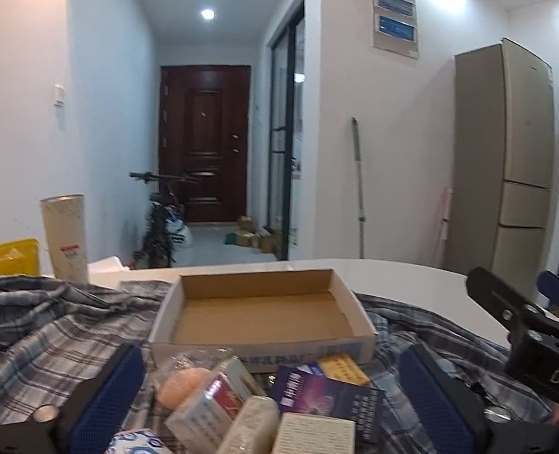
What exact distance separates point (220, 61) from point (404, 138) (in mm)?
3086

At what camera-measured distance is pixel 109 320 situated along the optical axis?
1.280 feet

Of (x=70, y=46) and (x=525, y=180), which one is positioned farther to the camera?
(x=525, y=180)

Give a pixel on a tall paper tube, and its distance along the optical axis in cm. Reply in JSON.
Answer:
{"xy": [65, 237], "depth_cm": 44.5}

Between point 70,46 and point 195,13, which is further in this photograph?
point 195,13

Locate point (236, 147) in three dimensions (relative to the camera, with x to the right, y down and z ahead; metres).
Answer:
(-0.565, -1.069, 4.182)

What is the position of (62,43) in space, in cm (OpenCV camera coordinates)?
(-95.3, -85.3, 101.6)

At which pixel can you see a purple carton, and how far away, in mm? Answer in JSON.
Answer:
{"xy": [332, 401], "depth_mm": 226}

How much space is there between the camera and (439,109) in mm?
1740

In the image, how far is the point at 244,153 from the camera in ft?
13.836

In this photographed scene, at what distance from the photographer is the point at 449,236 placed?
1890mm

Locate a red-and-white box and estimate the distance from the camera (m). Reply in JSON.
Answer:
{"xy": [215, 404], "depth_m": 0.208}

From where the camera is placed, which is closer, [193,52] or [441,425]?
[441,425]

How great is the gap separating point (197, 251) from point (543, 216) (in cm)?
301.4

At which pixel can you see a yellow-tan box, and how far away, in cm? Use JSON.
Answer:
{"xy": [311, 453], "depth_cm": 15.9}

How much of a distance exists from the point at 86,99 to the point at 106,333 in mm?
1606

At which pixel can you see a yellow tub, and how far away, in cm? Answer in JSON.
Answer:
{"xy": [14, 258], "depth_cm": 38.6}

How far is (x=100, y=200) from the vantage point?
1808mm

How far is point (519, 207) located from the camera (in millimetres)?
1432

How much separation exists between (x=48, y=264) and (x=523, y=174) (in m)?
2.381

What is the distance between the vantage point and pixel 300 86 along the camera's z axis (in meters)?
2.479

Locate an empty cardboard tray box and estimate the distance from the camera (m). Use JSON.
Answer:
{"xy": [262, 315], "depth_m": 0.425}

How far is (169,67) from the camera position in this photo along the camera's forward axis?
146.54 inches
